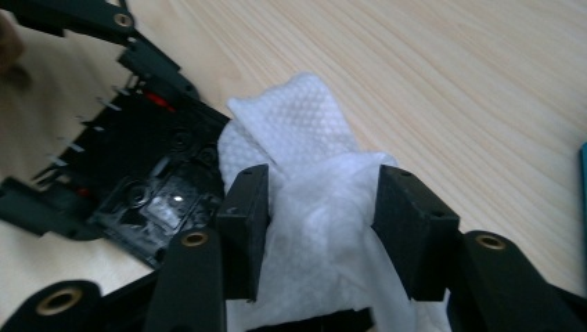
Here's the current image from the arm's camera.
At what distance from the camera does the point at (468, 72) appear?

20.1 cm

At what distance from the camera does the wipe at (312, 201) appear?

9.6 cm

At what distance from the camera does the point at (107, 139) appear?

11.8 cm

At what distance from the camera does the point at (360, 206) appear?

9.5 cm

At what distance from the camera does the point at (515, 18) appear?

23.1 cm

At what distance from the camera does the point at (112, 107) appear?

12.3 cm

